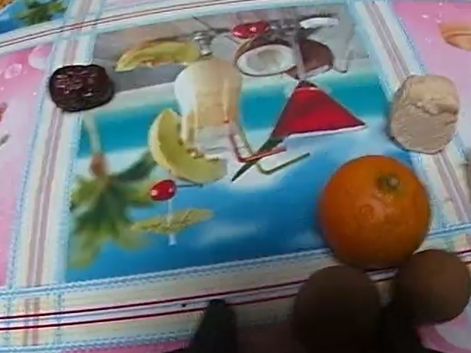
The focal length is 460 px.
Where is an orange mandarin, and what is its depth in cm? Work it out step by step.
Pixel: (374, 212)
Edges: (325, 239), (424, 186)
Size in the image = √((424 - 325)² + (239 - 186)²) = 112 px
Real size ≈ 3.1 cm
Distance = focal length · real size / size in the image = 460 · 3.1 / 112 = 12.7 cm
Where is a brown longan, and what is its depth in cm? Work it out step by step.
Pixel: (337, 314)
Edges: (292, 306), (379, 319)
Size in the image = √((379 - 292)² + (319 - 306)²) = 88 px
Real size ≈ 2.2 cm
Distance = focal length · real size / size in the image = 460 · 2.2 / 88 = 11.5 cm
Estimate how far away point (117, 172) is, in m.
0.154
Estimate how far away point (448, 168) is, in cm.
16.1
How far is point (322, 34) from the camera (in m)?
0.199
